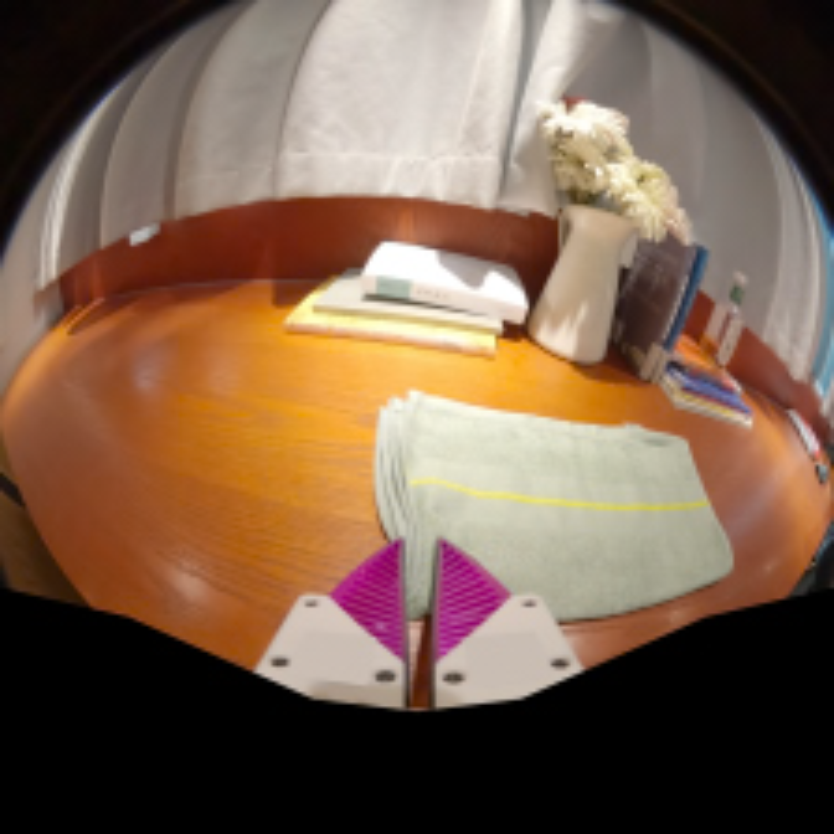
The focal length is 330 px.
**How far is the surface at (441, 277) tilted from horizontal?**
10 deg.

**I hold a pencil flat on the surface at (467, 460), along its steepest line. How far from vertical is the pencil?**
88 deg.

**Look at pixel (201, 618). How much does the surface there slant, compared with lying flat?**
0 deg.

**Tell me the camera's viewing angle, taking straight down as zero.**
48 deg.

